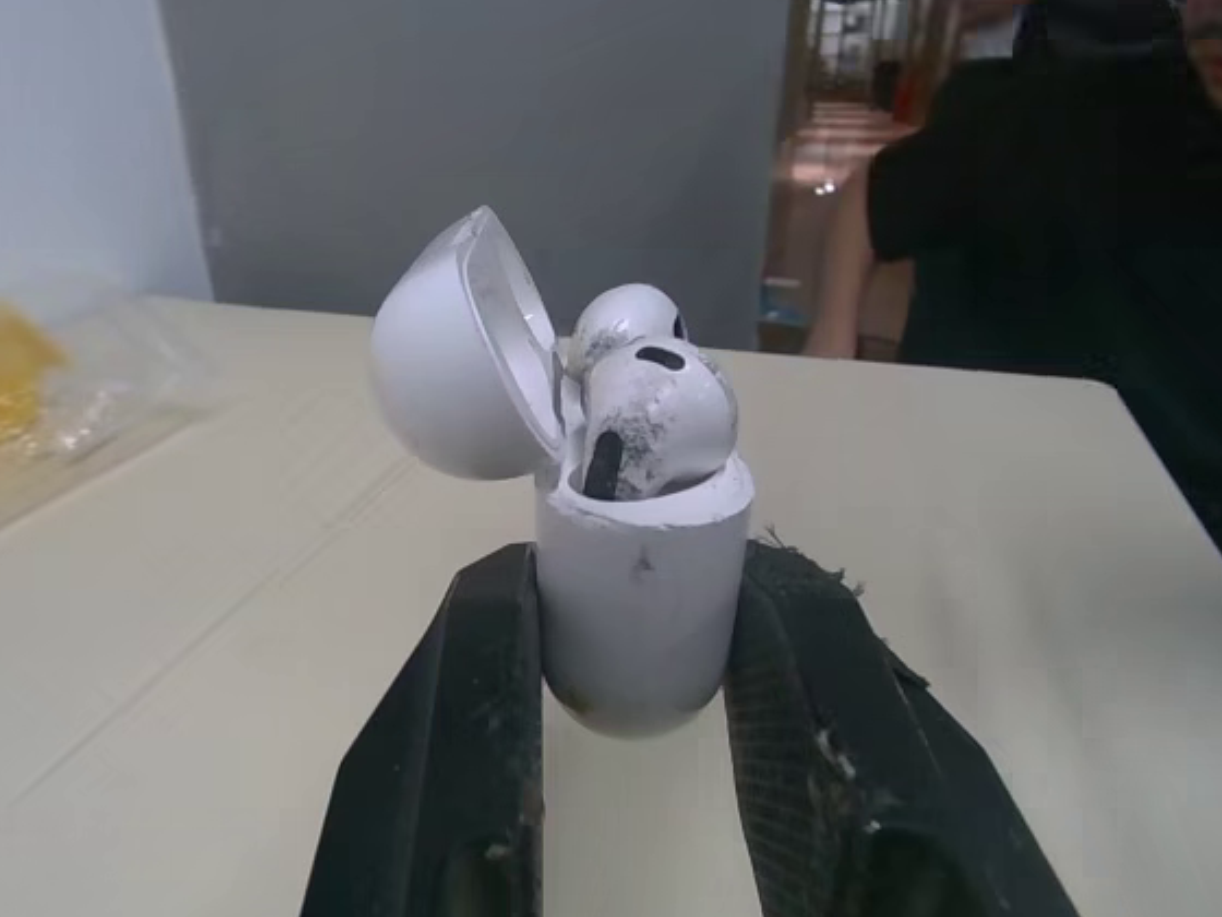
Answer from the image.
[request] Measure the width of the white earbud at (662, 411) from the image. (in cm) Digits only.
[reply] 1.3
